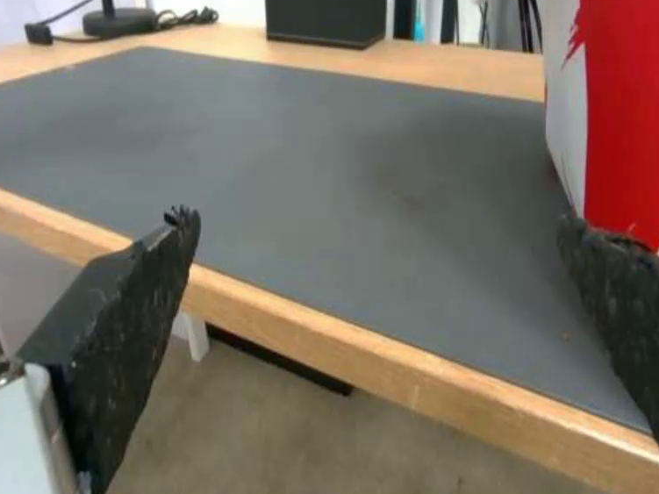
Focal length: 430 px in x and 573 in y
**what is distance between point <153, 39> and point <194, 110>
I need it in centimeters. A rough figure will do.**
~43 cm

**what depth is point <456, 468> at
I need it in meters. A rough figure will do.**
~1.05 m

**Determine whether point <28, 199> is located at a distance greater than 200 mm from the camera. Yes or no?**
Yes

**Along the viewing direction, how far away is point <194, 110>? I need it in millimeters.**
~505 mm

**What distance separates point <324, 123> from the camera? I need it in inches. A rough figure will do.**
~19 in

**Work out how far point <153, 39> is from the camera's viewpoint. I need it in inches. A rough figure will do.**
~33 in

